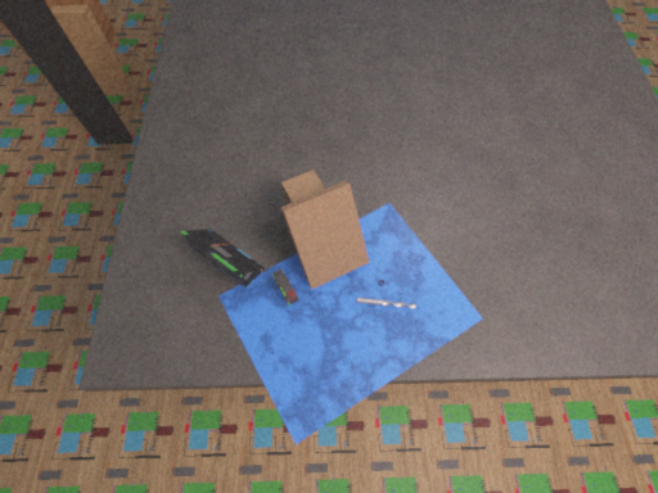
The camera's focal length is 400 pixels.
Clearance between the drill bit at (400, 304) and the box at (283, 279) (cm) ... 9.4
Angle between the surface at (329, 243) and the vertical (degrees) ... 35
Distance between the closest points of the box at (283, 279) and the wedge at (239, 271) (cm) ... 2.3
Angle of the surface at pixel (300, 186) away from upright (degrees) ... 90
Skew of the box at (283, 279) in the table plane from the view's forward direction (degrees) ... 31
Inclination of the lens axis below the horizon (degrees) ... 64
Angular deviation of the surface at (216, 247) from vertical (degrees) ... 39
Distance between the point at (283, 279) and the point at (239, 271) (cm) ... 7.2
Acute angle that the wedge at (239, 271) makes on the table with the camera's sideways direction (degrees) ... 36
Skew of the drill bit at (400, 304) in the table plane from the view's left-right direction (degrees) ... 7
